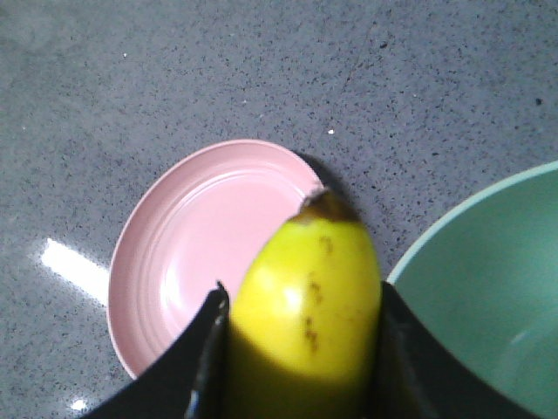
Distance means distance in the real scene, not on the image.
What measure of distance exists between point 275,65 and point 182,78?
0.115 meters

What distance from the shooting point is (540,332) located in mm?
220

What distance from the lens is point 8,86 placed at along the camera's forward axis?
0.649m

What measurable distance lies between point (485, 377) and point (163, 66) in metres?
0.435

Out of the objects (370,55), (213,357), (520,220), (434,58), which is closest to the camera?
(213,357)

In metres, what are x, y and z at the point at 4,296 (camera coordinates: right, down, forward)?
(-0.286, 0.099, 0.444)

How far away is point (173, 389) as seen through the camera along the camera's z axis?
0.068m

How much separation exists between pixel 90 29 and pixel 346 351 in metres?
0.653

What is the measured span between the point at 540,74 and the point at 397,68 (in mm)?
100

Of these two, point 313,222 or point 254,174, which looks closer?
point 313,222

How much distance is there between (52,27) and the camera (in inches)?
26.31

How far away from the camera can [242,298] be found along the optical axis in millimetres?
95

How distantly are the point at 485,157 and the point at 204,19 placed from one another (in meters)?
0.354

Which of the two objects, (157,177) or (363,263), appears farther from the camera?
(157,177)

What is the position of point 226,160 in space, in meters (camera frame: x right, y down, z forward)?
(-0.048, -0.034, 0.361)

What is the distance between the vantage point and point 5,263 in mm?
467

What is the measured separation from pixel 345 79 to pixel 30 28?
605mm

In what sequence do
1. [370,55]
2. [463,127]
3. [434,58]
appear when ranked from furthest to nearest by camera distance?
1. [370,55]
2. [434,58]
3. [463,127]

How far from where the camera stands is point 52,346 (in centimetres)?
38.5

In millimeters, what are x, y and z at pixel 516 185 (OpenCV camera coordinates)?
(96, -6, 176)

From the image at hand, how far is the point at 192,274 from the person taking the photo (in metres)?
0.344

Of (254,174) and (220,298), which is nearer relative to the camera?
(220,298)

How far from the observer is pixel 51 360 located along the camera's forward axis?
0.379 metres
